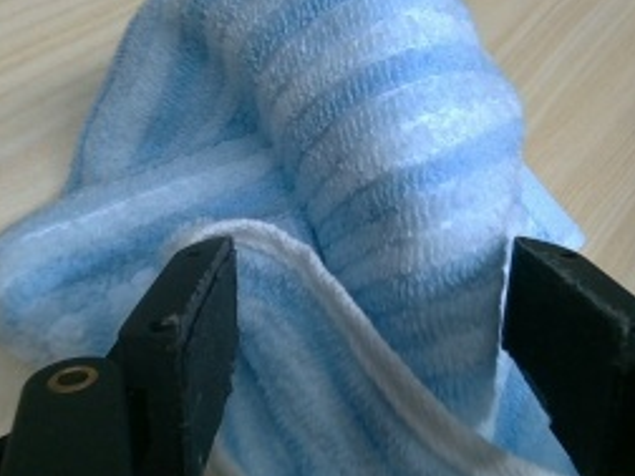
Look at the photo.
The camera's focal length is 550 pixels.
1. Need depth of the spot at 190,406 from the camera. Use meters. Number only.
0.071
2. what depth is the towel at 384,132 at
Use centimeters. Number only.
10.0
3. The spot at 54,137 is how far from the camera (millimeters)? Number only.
162
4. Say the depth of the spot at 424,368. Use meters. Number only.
0.099
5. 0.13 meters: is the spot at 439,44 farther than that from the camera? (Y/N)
N
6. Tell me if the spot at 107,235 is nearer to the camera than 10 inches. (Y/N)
Y
